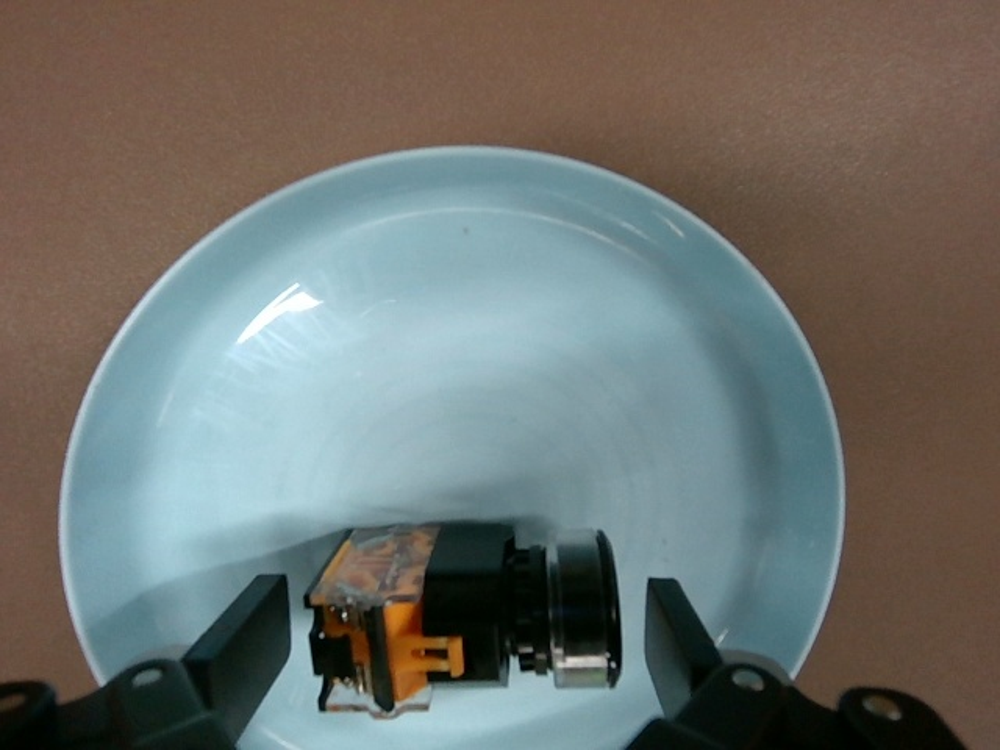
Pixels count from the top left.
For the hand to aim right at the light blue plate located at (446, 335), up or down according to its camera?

In the picture, up.

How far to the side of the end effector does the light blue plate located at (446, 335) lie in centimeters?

My estimate is 0.4 cm left.

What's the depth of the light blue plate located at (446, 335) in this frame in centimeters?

Close to 14.8 cm.

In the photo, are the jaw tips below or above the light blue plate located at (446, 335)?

In the photo, the jaw tips are below the light blue plate located at (446, 335).

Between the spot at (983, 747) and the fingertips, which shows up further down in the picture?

The spot at (983, 747) is further down in the picture.

